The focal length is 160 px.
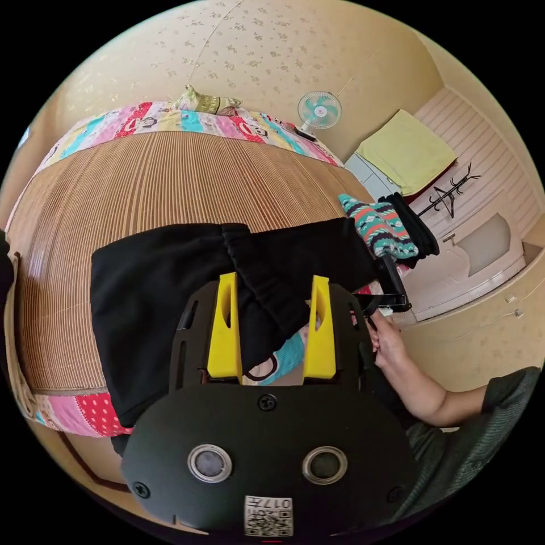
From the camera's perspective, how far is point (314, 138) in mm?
1293

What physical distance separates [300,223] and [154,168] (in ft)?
1.79

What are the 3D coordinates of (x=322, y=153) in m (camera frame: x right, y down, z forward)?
(0.419, -1.120, 1.151)

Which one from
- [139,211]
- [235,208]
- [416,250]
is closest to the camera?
[139,211]

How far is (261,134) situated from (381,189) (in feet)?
6.27

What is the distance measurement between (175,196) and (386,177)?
8.478 ft

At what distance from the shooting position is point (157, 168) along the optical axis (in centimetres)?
36.1

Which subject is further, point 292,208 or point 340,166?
point 340,166

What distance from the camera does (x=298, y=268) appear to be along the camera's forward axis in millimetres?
416

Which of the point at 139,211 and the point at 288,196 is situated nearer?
the point at 139,211

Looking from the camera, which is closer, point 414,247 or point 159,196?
point 159,196

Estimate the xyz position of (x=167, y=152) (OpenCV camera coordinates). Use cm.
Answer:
(-41.5, -47.7, 40.7)

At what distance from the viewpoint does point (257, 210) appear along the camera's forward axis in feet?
1.55

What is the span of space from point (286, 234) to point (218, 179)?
303mm

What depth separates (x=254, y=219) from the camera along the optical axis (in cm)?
44.8

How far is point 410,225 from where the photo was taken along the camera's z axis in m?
0.68

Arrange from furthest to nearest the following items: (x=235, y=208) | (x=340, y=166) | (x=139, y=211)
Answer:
(x=340, y=166), (x=235, y=208), (x=139, y=211)

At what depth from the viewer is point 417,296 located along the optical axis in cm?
189.2

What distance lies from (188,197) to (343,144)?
101.22 inches

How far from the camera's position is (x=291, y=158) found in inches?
31.22

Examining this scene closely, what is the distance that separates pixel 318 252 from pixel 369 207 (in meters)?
0.47

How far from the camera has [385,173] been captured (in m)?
1.68

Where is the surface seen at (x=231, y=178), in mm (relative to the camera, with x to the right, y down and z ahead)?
(-160, -353, 494)
